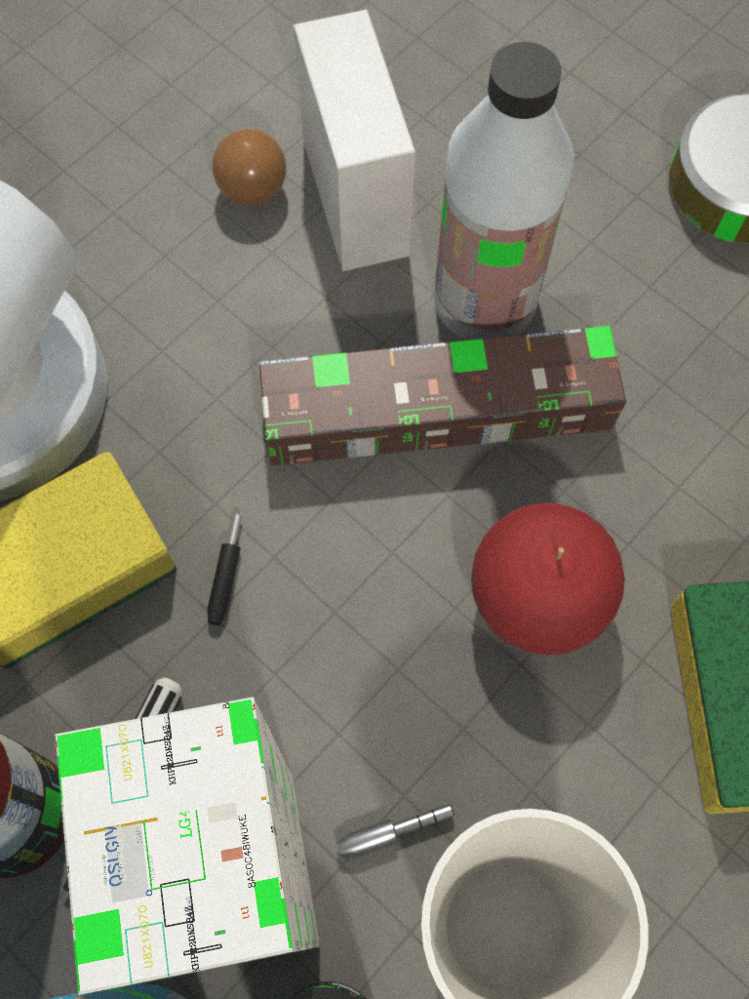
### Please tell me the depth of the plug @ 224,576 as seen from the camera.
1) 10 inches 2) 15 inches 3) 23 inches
3

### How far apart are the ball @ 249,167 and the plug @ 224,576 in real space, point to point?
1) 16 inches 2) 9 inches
2

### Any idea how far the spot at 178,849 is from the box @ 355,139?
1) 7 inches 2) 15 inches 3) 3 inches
2

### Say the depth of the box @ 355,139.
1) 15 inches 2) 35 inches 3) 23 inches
3

